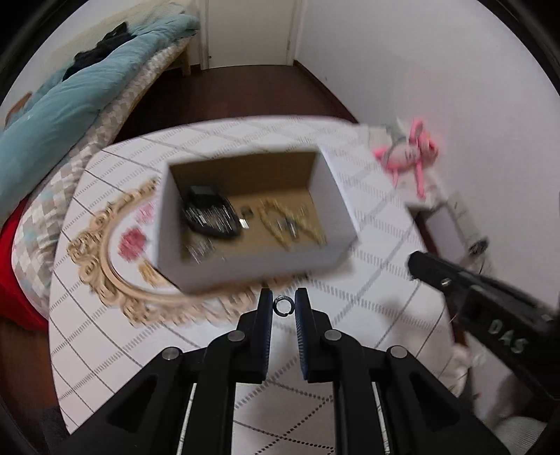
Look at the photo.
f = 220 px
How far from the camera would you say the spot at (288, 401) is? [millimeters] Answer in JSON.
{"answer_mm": 167}
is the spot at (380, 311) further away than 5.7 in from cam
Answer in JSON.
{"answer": true}
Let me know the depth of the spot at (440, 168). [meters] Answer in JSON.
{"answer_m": 0.63}
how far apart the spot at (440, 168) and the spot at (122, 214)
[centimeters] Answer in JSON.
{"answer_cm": 94}
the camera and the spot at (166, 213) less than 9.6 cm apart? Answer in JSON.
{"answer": false}
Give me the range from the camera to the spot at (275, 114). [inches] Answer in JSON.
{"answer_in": 45}
